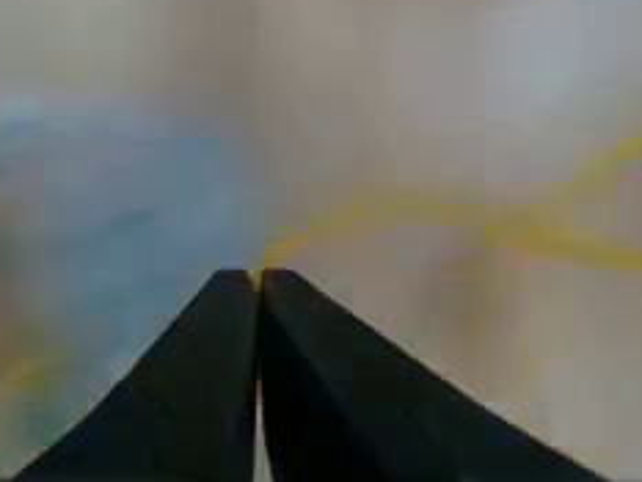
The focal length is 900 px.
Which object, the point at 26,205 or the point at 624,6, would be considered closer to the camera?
the point at 624,6

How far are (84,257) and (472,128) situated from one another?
9.9 cm

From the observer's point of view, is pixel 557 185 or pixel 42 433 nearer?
pixel 557 185

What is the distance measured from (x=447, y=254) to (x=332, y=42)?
4.8 centimetres

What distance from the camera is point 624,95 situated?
161 mm

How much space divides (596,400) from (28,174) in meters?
0.14

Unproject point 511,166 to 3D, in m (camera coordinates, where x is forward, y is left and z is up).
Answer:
(0.171, -0.034, 0.014)

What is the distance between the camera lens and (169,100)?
7.78 inches

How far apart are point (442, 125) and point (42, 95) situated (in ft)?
0.33

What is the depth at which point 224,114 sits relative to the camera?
0.632 ft

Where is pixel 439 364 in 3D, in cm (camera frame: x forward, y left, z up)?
(18.3, -2.2, -2.4)

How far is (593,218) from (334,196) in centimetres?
4.9

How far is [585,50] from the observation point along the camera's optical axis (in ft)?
0.53

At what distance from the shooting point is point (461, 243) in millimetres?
177

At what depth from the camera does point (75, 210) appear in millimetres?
213

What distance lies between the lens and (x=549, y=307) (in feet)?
0.57

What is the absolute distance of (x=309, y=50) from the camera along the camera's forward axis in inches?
7.18

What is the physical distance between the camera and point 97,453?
0.206 feet

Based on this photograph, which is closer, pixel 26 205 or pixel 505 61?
pixel 505 61

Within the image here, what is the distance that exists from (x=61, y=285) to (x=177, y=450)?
6.45 inches

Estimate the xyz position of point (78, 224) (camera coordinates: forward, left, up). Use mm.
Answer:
(213, 60, 4)
